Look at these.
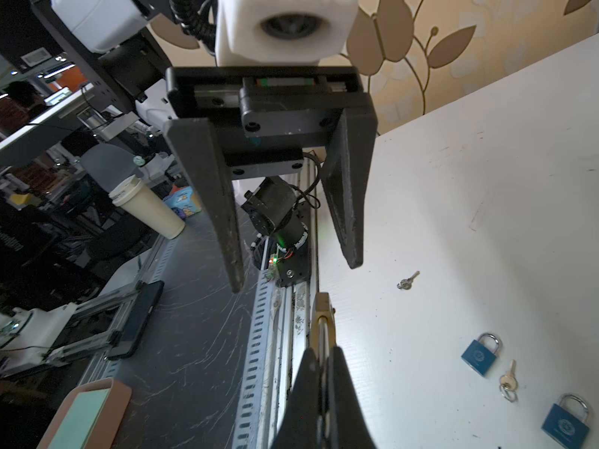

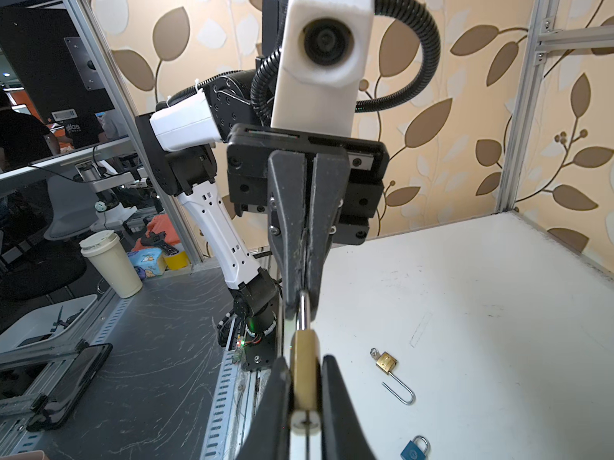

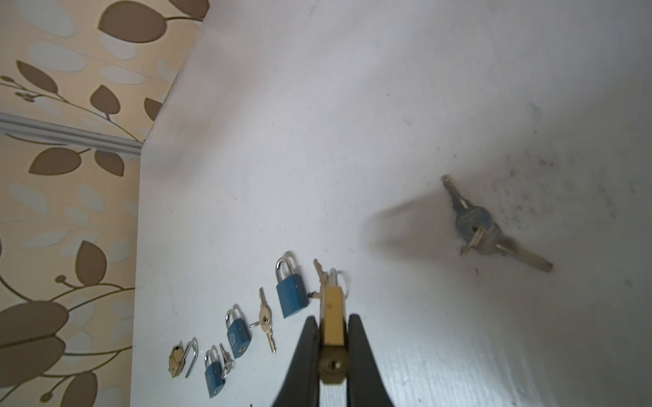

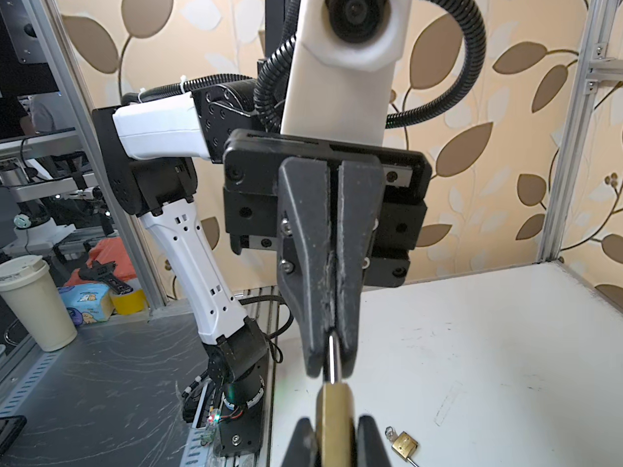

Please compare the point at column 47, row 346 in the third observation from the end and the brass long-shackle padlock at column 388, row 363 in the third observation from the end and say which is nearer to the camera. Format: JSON {"value": "brass long-shackle padlock at column 388, row 363 in the third observation from the end"}
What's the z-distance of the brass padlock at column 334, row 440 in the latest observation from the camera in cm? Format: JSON {"value_cm": 7.9}
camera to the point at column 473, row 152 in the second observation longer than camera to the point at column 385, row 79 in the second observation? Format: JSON {"value": true}
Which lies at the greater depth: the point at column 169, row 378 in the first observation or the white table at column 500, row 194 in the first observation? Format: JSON {"value": "point at column 169, row 378 in the first observation"}
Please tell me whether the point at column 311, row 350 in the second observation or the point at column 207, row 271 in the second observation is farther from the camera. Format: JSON {"value": "point at column 207, row 271 in the second observation"}
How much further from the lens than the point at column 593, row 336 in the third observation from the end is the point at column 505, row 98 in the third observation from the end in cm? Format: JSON {"value_cm": 23.9}
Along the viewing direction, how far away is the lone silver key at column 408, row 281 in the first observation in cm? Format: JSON {"value_cm": 35.5}
